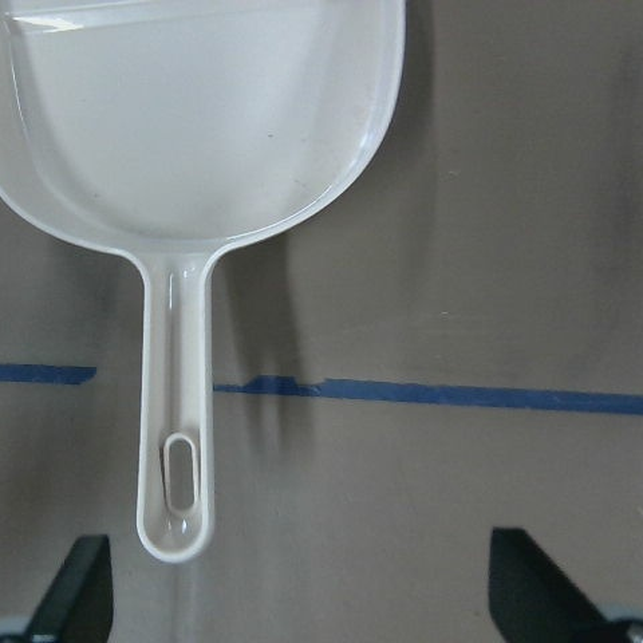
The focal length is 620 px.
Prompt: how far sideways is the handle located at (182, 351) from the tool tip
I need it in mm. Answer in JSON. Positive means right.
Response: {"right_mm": -37}

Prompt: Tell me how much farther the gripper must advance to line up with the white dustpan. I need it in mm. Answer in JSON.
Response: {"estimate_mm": 157}

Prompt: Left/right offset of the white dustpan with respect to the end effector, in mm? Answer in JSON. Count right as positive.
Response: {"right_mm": -54}

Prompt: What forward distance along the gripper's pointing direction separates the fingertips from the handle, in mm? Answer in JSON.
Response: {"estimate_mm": 81}

